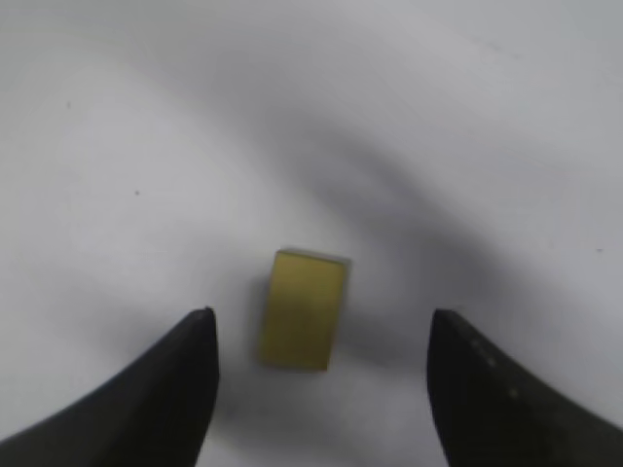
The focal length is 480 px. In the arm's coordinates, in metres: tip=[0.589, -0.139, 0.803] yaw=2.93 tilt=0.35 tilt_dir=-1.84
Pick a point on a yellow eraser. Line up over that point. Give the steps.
Yellow eraser: at (308, 281)
Where the gripper would land: (320, 336)
Gap right in the image: about -0.004 m
Gap up in the image: about 0.015 m
Image right, in the arm's axes = (cos(yaw), sin(yaw)) = (cos(2.93), sin(2.93)) = (-0.978, 0.210)
Image up, in the arm's axes = (-sin(yaw), cos(yaw)) = (-0.210, -0.978)
Move = gap right * image right + gap up * image up = -0.004 * (-0.978, 0.210) + 0.015 * (-0.210, -0.978) = (0.001, -0.016) m
New position = tip + move = (0.589, -0.139) + (0.001, -0.016) = (0.590, -0.155) m
Length of the move = sqrt(0.001^2 + (-0.016)^2) = 0.016 m
Lined up already (within 0.02 m)? 0.016 < 0.02, so yes
